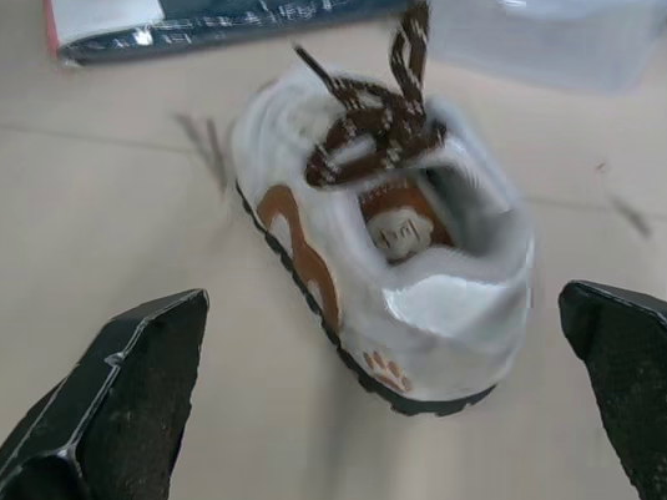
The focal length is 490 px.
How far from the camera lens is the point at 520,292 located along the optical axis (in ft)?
0.418

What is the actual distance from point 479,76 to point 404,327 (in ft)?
0.680

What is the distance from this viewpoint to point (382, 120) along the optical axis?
0.131 metres

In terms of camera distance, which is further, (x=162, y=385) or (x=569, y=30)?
(x=569, y=30)

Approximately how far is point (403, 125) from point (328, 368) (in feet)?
0.277

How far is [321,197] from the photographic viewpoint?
14.2cm

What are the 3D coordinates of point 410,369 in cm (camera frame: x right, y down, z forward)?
(2.1, 3.3, 13.3)

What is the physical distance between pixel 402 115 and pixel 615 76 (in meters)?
0.198

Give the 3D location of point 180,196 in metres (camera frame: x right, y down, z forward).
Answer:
(-0.068, -0.023, 0.215)

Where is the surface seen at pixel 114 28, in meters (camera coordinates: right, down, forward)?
(-0.123, -0.124, 0.273)

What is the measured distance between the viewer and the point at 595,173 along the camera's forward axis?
0.749 ft

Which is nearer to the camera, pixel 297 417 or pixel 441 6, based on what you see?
pixel 297 417

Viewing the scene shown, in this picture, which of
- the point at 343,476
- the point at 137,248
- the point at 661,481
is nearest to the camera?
the point at 661,481

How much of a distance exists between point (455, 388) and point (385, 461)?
0.031 m

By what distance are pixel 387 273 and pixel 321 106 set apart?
0.067 meters

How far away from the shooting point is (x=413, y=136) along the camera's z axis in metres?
0.130

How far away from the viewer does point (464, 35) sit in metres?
0.261

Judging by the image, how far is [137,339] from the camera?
72 millimetres

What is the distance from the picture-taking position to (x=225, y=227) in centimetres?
20.5

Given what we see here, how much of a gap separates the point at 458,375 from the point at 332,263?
0.156 ft

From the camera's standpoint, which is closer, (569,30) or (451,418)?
(451,418)

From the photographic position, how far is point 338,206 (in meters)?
0.135

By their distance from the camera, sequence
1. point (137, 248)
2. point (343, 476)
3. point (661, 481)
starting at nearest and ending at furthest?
1. point (661, 481)
2. point (343, 476)
3. point (137, 248)
